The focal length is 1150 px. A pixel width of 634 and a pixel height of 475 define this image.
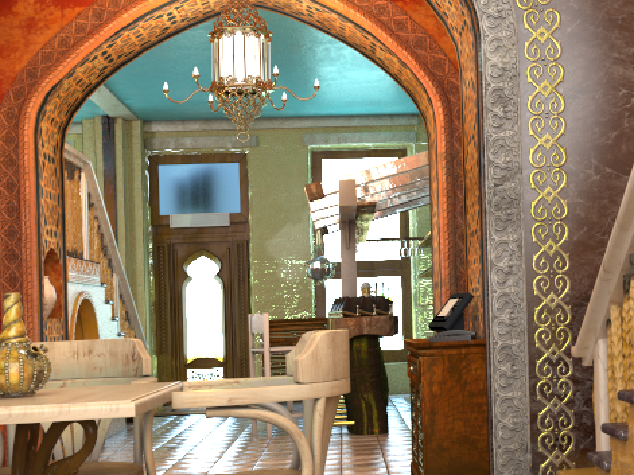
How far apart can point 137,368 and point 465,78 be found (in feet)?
13.3

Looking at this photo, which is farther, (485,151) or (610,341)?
(485,151)

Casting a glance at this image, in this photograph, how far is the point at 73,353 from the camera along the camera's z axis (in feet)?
16.6

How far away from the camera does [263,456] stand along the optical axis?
34.4 ft

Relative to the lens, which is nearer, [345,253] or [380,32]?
[380,32]

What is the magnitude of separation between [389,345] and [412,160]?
273 inches

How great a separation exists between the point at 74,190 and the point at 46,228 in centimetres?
176

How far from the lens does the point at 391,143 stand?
1840cm

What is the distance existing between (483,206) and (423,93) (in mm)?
3808

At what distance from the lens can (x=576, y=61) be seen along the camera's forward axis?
7.37 metres

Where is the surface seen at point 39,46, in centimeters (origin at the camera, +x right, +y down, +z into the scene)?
(-242, -167, 1071)

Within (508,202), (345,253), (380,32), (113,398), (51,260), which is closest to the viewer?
(113,398)

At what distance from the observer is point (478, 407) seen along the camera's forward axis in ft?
24.0

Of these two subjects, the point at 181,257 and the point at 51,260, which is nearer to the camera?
the point at 51,260

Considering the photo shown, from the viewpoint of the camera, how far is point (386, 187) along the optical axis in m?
13.1

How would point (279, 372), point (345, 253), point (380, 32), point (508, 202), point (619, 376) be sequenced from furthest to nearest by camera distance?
point (279, 372) → point (345, 253) → point (380, 32) → point (508, 202) → point (619, 376)

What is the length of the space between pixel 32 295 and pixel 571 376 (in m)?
5.25

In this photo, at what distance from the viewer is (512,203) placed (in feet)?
23.7

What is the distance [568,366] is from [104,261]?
807 cm

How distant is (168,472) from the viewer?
975 centimetres

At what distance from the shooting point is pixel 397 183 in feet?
43.0

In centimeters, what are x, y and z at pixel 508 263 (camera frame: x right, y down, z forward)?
(121, 16, 718)

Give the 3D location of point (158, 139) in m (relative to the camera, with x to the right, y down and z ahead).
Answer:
(-2.42, -1.50, 18.44)
